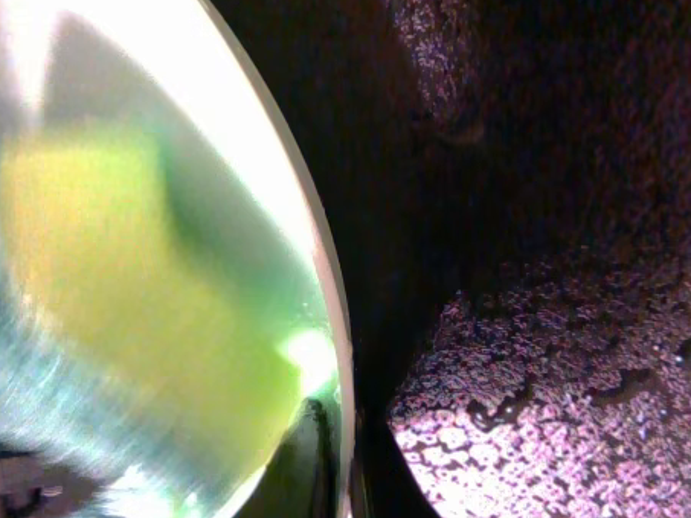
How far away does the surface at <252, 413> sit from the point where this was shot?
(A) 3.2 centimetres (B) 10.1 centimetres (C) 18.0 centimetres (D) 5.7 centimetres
B
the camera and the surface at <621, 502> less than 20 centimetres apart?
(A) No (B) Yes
B
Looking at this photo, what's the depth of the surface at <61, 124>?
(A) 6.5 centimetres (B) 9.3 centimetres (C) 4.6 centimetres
B
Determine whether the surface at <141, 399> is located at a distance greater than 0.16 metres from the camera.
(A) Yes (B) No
B
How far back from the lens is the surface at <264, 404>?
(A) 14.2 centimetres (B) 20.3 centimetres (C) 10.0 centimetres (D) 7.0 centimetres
C
